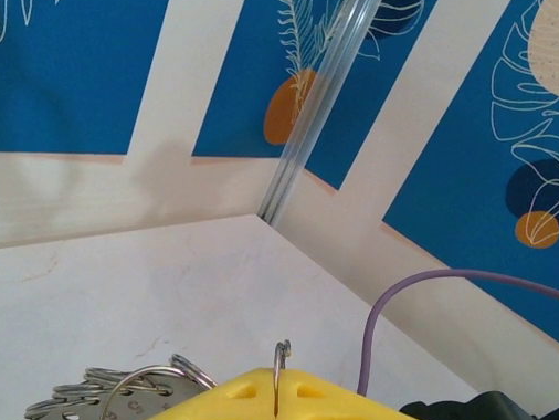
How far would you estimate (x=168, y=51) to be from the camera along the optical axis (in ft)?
1.96

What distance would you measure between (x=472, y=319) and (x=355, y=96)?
471 millimetres

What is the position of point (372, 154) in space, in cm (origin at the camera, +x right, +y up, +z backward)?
(18.2, 10.8, -85.6)

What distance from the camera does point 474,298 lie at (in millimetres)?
758

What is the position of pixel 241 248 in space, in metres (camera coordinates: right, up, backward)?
(-0.070, -0.071, -0.800)

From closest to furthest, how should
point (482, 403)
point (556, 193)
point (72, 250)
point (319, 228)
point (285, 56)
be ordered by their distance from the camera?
point (482, 403) → point (72, 250) → point (556, 193) → point (285, 56) → point (319, 228)

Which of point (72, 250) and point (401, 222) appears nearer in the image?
point (72, 250)

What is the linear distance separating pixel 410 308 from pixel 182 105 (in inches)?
21.75

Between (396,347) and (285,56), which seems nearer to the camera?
(396,347)

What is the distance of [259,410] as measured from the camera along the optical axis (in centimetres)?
7.1

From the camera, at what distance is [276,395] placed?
76mm

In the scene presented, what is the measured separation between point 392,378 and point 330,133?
0.49 metres

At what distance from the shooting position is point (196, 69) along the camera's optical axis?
0.65m

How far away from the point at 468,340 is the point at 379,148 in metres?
0.39

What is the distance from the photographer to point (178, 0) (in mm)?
570

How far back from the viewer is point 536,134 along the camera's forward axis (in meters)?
0.69

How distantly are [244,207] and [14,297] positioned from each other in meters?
0.53

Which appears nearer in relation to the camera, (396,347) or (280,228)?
(396,347)

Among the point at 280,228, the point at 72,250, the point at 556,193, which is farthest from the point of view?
the point at 280,228

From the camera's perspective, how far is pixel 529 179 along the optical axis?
698mm

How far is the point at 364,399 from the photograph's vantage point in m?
0.07

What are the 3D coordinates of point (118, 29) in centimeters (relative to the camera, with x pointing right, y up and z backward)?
(-19.6, 21.9, -53.2)

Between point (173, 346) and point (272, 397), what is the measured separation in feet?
1.58
